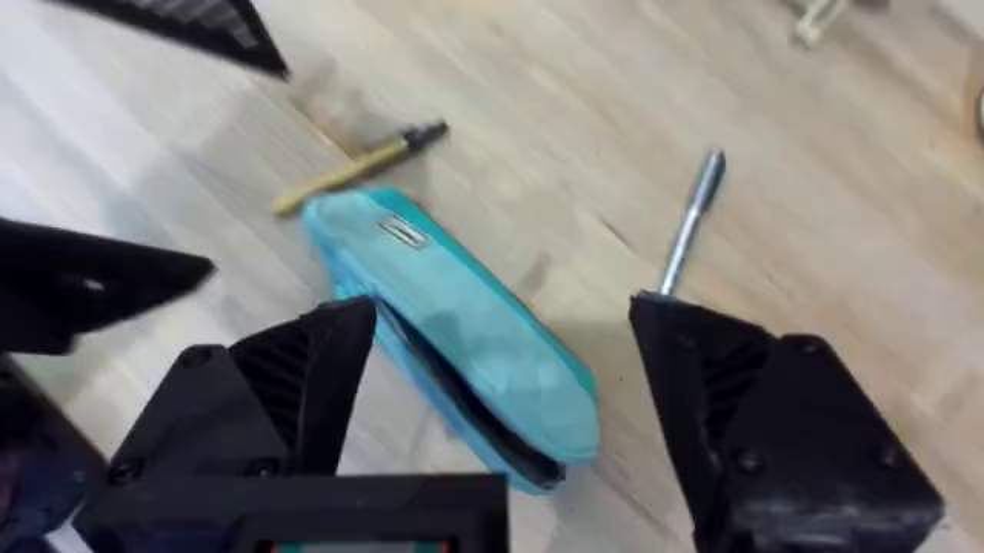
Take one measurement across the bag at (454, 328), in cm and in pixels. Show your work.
True span ~ 23.1 cm
Endpoints: (327, 193), (579, 461)
Apparent span = sqrt((579 - 327)**2 + (461 - 193)**2) = 368 px
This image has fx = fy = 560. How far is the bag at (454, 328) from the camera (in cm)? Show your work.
Depth = focal length * true span / apparent span = 560 * 23.1 / 368 = 35.2 cm
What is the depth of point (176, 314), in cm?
42.5
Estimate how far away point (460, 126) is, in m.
0.422
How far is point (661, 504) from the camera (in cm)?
38.7
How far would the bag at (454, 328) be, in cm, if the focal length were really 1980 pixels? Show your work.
Depth = focal length * true span / apparent span = 1980 * 23.1 / 368 = 124.3 cm
